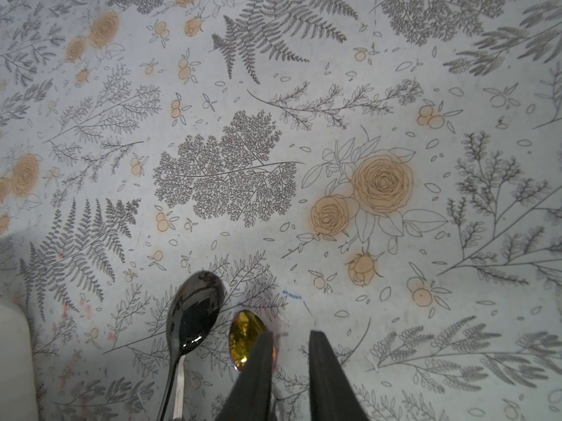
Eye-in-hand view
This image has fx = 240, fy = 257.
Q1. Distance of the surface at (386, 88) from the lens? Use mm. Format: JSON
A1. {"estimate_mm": 165}

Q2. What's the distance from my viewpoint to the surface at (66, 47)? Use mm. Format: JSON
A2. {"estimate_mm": 276}

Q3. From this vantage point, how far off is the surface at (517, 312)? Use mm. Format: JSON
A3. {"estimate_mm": 127}

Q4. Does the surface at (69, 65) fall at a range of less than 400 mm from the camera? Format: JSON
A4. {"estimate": true}

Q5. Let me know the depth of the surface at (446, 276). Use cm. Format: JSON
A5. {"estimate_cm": 14.0}

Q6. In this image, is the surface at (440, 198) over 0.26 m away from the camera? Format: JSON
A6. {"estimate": false}

